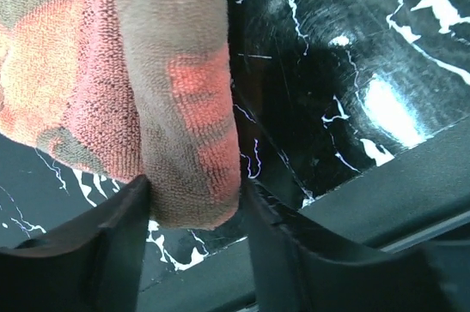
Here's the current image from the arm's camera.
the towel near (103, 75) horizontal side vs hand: left
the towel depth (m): 0.146
